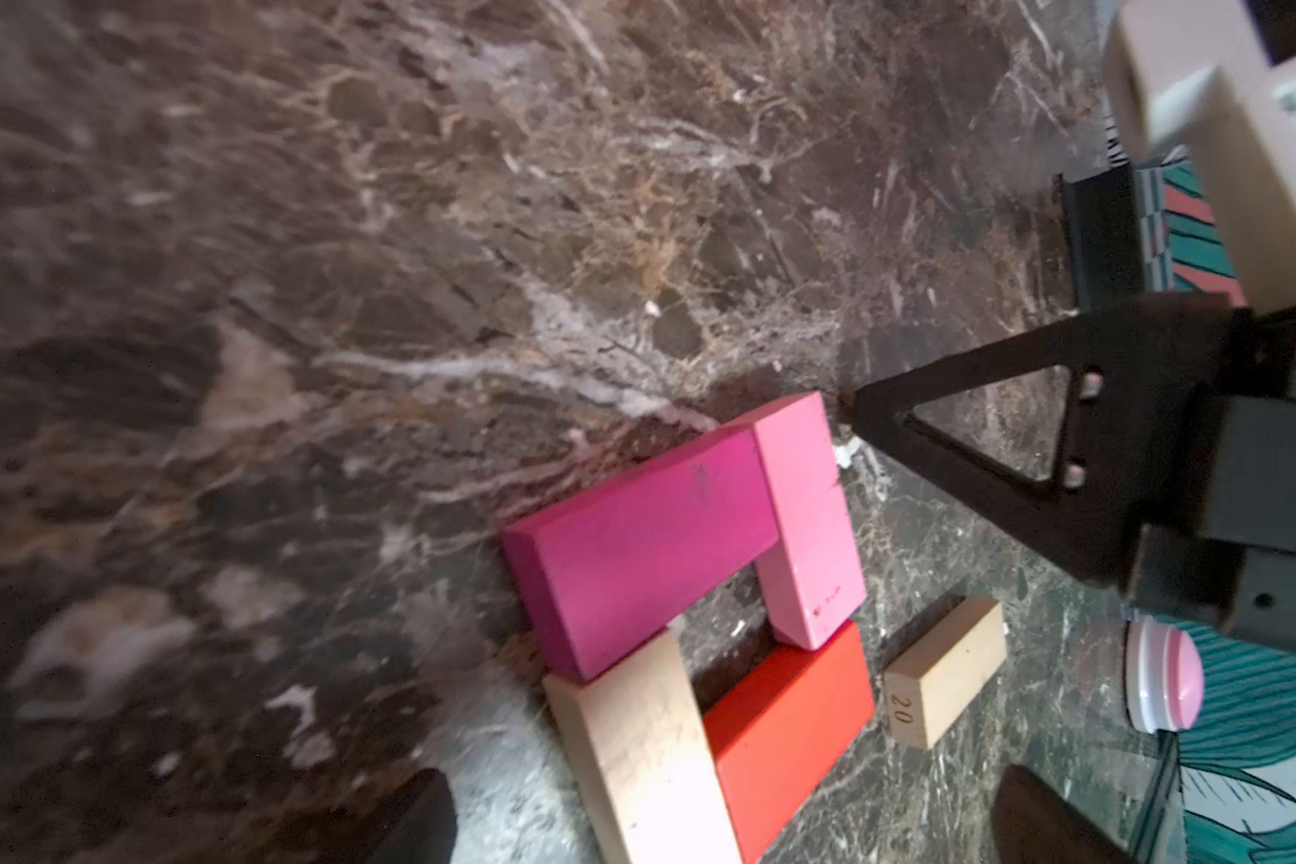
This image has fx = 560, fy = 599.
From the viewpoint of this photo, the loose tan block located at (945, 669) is 20.2 cm away.
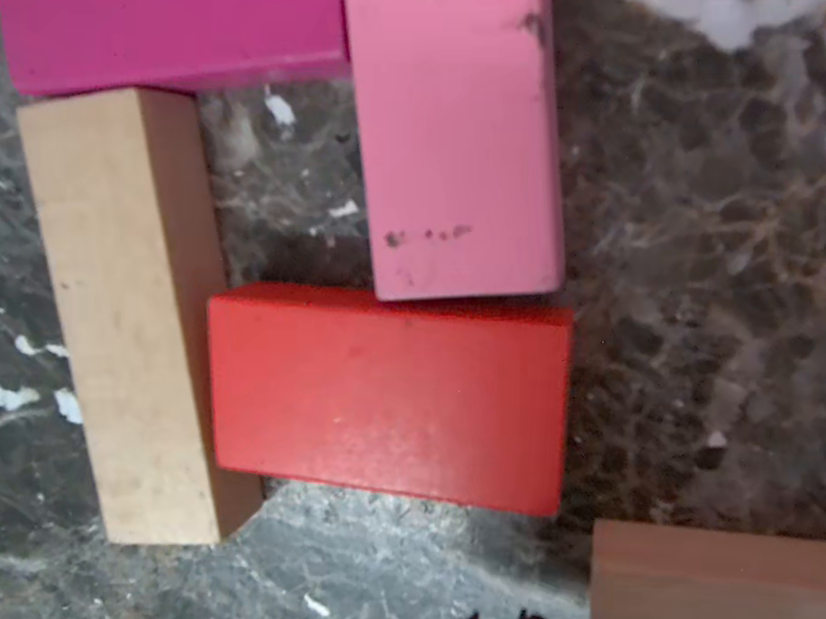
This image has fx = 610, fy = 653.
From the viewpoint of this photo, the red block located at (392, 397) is 9.7 cm away.
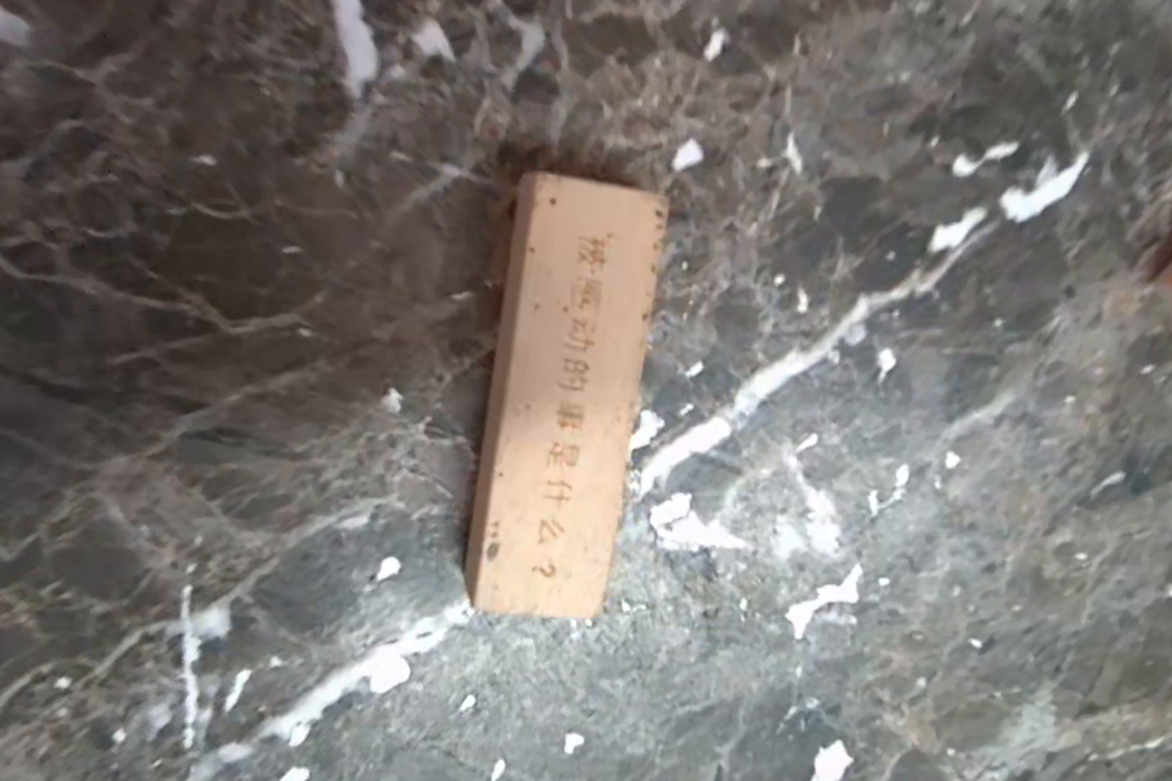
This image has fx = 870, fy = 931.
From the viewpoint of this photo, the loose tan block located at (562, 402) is 15.6 cm away.
